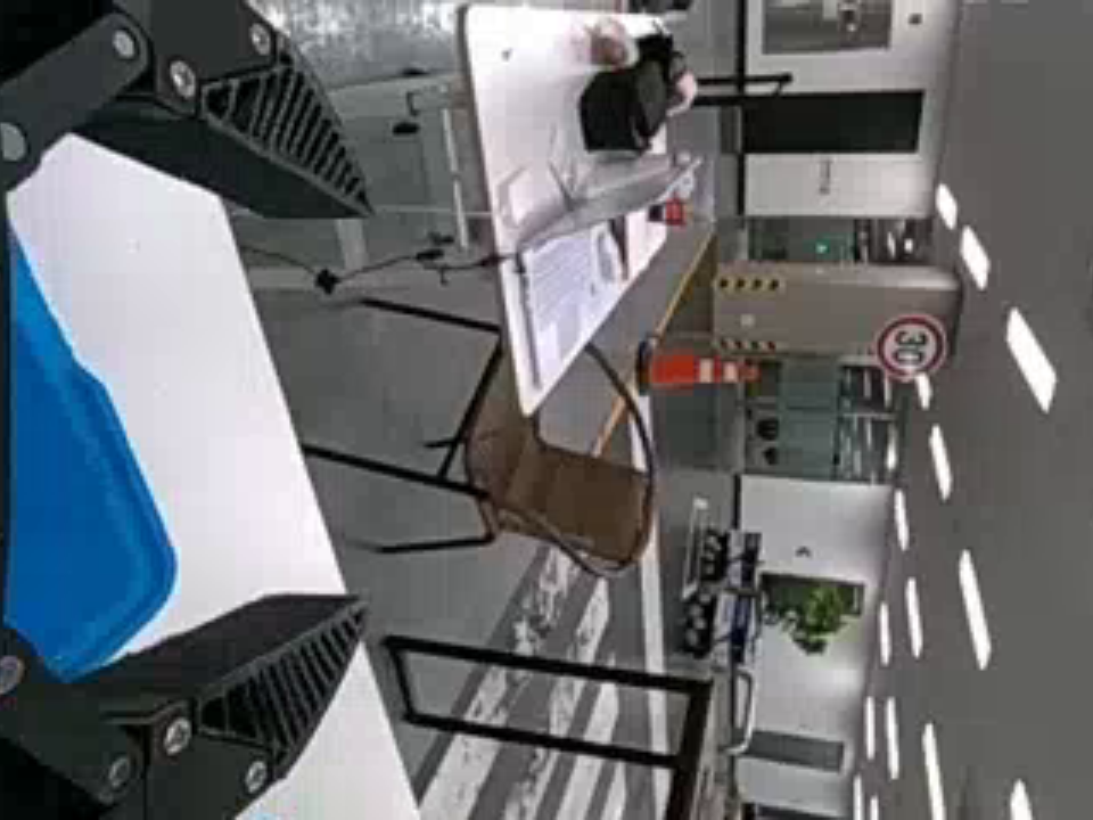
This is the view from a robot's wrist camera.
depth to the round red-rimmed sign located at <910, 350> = 4.90 m
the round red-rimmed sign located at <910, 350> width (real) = 0.43 m
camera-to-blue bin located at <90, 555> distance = 0.35 m
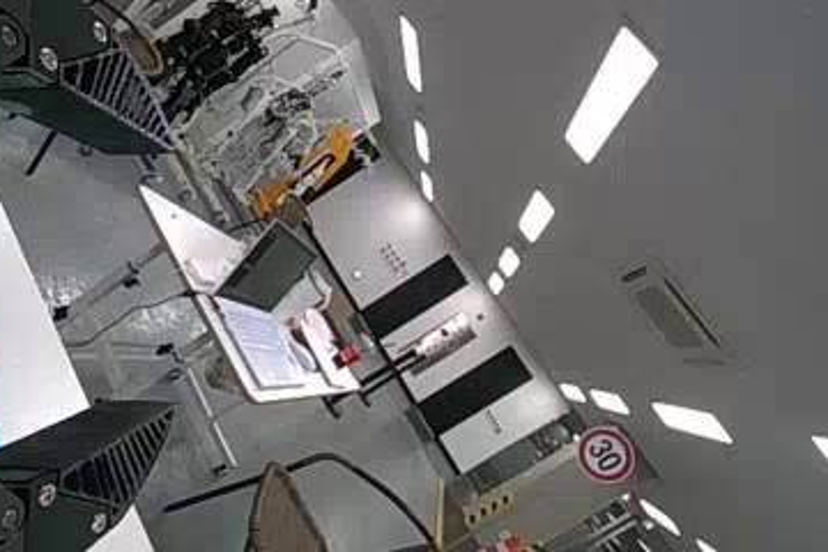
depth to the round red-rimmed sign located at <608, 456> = 4.27 m
